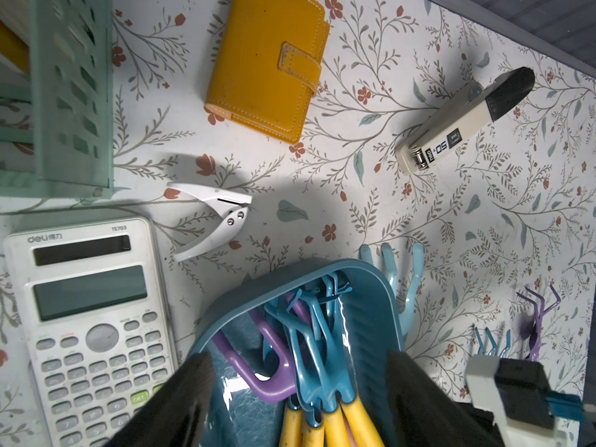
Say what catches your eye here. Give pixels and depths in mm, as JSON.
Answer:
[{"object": "yellow wallet", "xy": [266, 65], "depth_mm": 187}, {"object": "hole punch", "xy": [232, 219], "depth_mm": 186}, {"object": "stapler", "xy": [465, 120], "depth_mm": 243}]

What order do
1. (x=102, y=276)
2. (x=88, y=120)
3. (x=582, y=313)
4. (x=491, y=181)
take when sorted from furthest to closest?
(x=582, y=313)
(x=491, y=181)
(x=102, y=276)
(x=88, y=120)

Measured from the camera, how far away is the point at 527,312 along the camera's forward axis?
0.395 m

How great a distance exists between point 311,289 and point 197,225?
10.3 cm

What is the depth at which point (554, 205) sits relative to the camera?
401 mm

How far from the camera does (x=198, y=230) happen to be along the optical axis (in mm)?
197

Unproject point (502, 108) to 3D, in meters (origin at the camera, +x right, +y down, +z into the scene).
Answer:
(0.202, -0.107, 0.250)

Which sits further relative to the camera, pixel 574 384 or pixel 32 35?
pixel 574 384

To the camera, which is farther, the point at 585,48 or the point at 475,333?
the point at 585,48

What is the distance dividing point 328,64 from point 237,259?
18.4cm

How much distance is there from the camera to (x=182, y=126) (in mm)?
186

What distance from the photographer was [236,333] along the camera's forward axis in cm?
21.2

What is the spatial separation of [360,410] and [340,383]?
0.034 m

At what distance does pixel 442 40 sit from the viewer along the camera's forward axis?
0.280 m

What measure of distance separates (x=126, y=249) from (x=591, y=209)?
27.33 inches

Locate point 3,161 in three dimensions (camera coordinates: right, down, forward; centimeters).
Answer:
(-17.8, -3.5, 14.9)

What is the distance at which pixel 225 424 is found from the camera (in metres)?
0.211

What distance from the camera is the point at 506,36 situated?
1.077 feet
